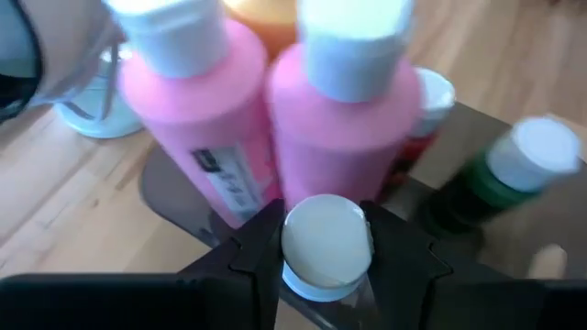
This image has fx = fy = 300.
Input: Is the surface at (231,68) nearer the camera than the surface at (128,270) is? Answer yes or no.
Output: Yes
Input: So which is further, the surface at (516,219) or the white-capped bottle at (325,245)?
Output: That's the surface at (516,219).
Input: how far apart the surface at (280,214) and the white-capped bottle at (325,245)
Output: Looks like 1.8 centimeters.
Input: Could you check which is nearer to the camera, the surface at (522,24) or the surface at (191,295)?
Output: the surface at (191,295)
